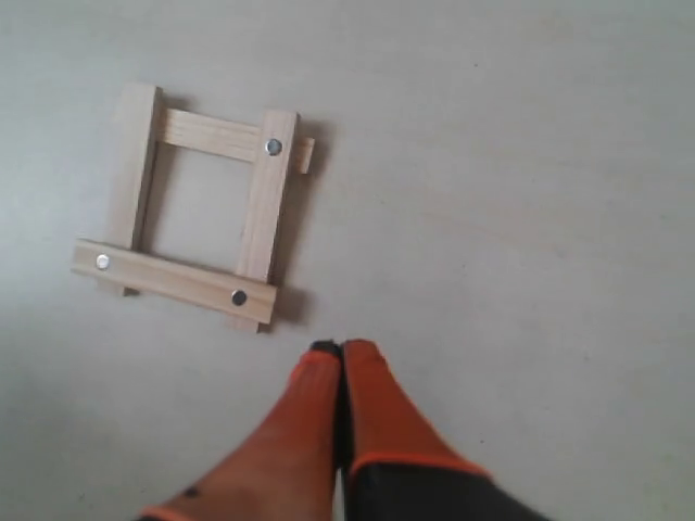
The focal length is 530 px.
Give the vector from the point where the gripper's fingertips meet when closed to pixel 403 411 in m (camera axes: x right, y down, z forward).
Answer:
(0.010, -0.004, -0.034)

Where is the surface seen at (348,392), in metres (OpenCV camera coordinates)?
(0.000, 0.028, 0.096)

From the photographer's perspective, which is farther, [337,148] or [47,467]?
[47,467]

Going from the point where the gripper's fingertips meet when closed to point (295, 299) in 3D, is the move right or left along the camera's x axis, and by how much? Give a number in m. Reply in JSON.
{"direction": "left", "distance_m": 0.024}

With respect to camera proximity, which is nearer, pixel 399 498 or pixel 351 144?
pixel 399 498

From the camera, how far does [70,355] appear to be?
0.285 metres

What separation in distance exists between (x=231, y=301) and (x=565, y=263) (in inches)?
6.05

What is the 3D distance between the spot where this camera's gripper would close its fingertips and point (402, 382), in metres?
0.138

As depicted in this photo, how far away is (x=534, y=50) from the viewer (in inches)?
9.67

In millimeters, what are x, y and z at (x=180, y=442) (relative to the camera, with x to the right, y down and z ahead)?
(-83, 102, 270)

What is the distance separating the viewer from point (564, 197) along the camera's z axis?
241mm

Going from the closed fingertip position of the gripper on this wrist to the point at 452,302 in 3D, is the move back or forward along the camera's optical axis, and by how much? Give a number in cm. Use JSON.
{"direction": "forward", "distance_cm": 12.8}

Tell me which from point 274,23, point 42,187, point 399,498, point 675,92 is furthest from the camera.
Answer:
point 42,187

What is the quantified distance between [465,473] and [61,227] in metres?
0.279

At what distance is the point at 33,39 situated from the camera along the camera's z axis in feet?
0.976

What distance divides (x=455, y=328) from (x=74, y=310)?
0.198 metres

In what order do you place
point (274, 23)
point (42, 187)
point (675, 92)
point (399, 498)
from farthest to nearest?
point (42, 187), point (274, 23), point (675, 92), point (399, 498)

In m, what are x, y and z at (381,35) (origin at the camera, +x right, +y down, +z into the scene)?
(0.017, -0.098, 0.260)

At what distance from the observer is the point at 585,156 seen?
240 millimetres

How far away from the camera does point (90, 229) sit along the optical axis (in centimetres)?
28.6

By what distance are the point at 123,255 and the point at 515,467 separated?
210 millimetres

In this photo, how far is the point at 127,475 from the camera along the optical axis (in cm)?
27.4

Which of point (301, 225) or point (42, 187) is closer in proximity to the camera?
point (301, 225)

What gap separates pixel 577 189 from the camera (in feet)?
0.787

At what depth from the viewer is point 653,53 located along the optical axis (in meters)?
0.236

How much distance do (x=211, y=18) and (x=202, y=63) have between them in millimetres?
23

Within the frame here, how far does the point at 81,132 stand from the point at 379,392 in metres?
0.259
